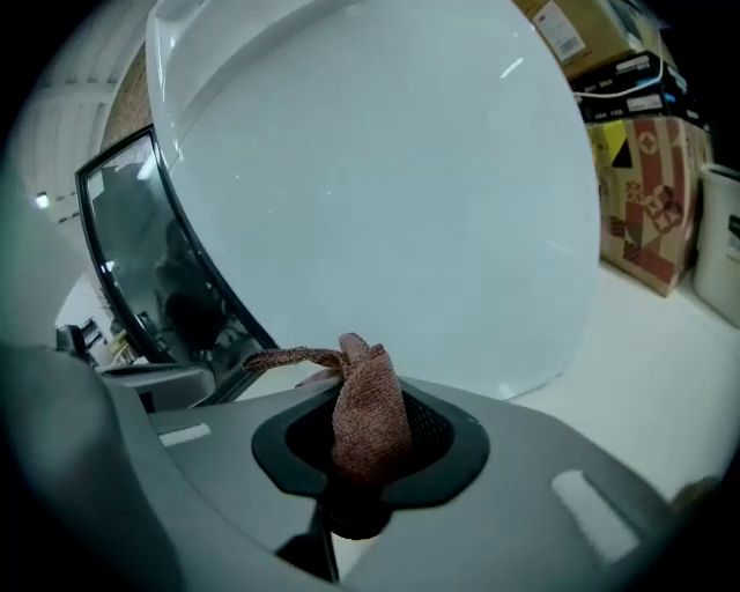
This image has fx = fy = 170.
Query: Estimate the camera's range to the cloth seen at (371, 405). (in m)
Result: 0.06m
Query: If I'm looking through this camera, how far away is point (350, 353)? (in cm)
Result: 9cm
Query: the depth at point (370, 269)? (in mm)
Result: 340mm
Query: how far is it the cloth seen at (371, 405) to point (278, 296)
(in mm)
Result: 461mm
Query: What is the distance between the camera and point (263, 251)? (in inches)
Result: 16in
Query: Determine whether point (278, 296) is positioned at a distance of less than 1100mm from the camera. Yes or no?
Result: yes
